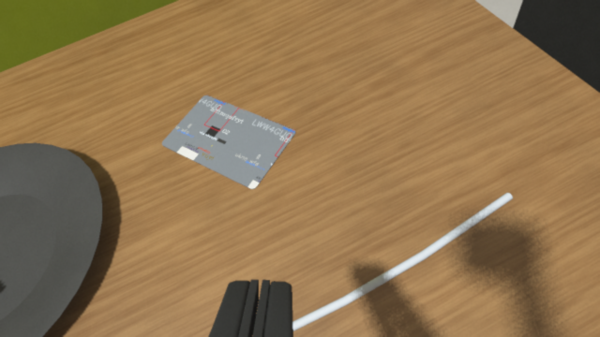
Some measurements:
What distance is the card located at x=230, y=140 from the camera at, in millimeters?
It's about 286 mm away.
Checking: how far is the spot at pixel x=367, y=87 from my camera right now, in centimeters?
Estimated at 29.6 cm.
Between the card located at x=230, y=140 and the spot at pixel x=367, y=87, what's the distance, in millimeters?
It comes to 108 mm.
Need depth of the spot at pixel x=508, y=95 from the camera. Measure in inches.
About 10.8 in from the camera.
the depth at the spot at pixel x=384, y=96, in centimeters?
I'd say 28.9 cm.
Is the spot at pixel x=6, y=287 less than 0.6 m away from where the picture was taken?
yes
